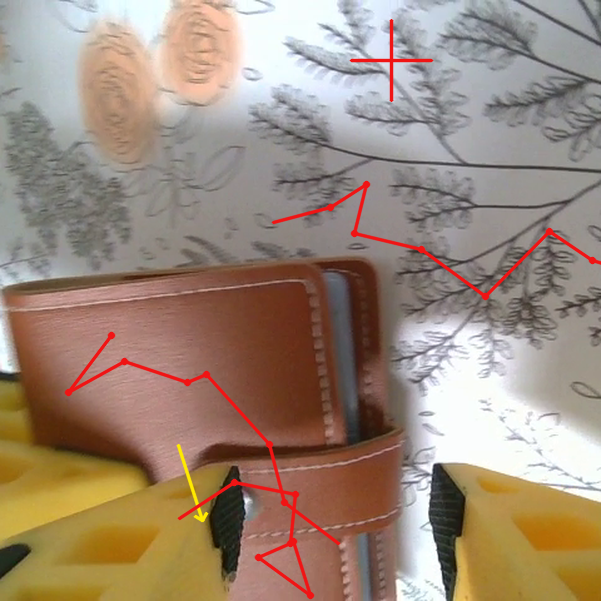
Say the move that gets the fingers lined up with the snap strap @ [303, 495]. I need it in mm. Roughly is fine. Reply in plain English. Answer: The gripper is lined up with the snap strap @ [303, 495] once it moves 7 millimeters left and 10 millimeters down.
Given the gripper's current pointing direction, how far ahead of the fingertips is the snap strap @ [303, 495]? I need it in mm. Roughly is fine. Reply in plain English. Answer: Measured along the approach axis, the fingertips are short of the snap strap @ [303, 495] by 7 millimeters.
